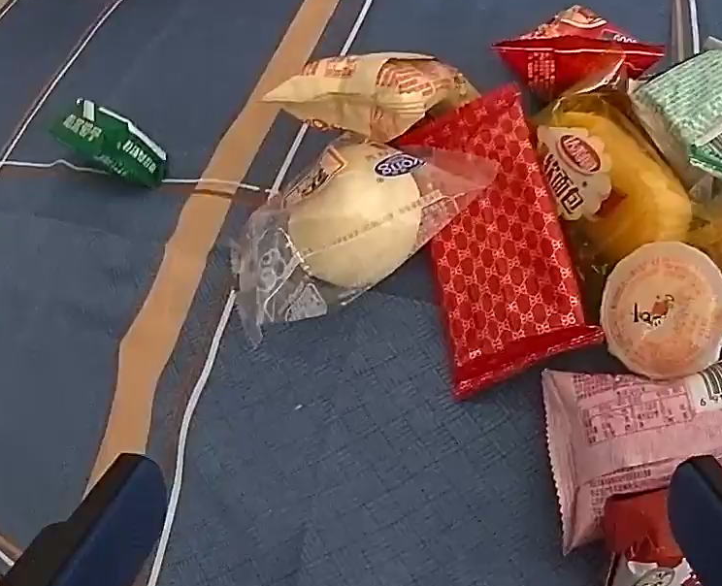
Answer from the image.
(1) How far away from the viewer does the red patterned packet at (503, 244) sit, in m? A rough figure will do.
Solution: About 0.22m.
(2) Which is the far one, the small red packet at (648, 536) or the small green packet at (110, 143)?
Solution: The small green packet.
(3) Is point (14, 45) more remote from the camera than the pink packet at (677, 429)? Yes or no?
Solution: Yes.
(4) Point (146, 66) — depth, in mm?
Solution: About 365mm.
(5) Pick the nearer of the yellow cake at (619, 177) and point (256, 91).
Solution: The yellow cake at (619, 177).
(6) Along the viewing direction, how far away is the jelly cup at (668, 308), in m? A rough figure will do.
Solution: About 0.18m.
